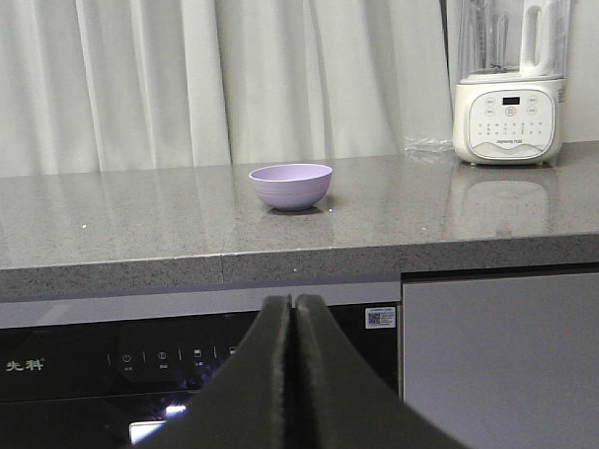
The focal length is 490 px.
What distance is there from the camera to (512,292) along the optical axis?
2.103ft

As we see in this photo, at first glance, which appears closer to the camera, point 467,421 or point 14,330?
point 14,330

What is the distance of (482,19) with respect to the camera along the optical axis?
1.06 m

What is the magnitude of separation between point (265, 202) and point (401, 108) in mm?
598

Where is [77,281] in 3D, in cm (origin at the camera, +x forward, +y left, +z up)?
(61.1, 27.3, -7.0)

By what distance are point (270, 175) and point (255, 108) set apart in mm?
426

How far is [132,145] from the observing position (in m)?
1.21

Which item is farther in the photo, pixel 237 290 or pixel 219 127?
pixel 219 127

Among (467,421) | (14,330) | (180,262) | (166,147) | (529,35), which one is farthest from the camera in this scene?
(166,147)

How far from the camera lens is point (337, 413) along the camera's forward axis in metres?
0.07

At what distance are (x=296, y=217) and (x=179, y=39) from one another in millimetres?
652

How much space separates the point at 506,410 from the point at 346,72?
31.42 inches

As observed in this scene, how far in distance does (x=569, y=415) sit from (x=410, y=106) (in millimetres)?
761

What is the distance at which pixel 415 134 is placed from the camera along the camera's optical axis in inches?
48.42

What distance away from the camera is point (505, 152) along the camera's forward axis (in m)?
0.95

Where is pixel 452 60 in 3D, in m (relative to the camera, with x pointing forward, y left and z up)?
(1.149, -0.356, 0.382)

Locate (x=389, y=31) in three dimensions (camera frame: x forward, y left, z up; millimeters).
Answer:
(1166, -213, 460)

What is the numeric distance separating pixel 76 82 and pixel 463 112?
2.889 ft

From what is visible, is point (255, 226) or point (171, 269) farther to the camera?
point (255, 226)

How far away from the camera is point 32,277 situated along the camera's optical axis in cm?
60.9

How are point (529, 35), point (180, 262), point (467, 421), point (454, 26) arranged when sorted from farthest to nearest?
point (454, 26)
point (529, 35)
point (467, 421)
point (180, 262)

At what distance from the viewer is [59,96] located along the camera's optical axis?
1.17 metres

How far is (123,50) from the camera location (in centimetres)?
115.3
